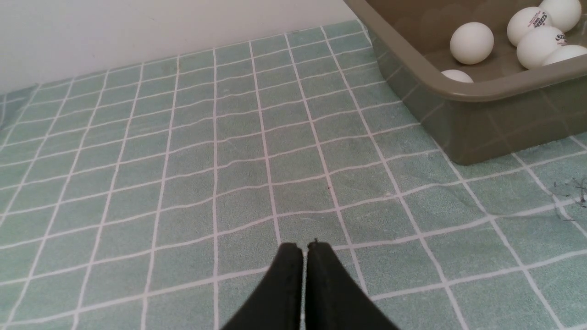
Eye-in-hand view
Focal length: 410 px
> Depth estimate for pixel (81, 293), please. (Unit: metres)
About 0.291 metres.
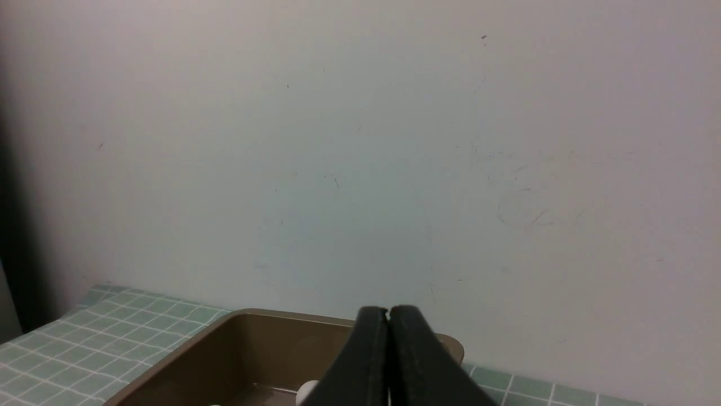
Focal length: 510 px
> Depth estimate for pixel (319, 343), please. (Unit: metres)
About 0.611 metres.
